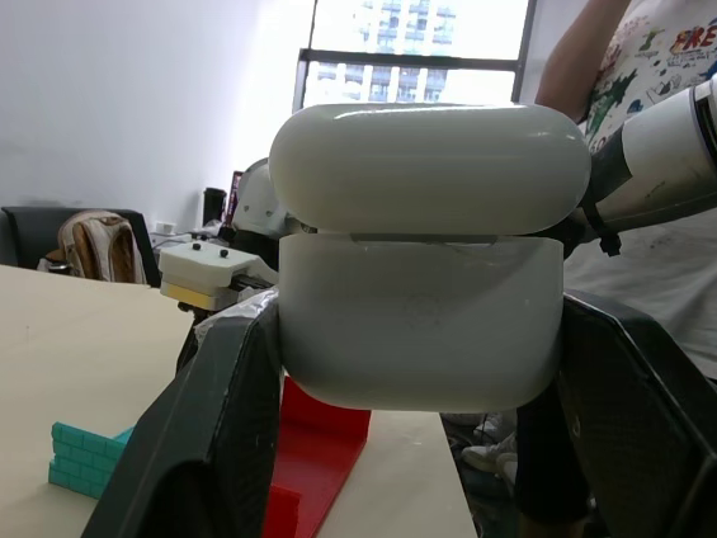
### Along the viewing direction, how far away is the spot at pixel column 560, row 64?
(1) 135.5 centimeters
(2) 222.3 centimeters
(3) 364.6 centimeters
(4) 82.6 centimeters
(4) 82.6 centimeters

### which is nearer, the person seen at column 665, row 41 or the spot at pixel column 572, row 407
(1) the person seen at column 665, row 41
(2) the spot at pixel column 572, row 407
(2) the spot at pixel column 572, row 407

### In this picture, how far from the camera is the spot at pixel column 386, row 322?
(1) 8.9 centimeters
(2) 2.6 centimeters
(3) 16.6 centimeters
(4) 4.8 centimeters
(1) 8.9 centimeters

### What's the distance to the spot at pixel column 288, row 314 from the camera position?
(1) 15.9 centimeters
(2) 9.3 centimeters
(2) 9.3 centimeters

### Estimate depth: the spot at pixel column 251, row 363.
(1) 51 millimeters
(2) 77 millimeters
(2) 77 millimeters

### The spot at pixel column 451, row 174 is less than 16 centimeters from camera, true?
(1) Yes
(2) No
(1) Yes

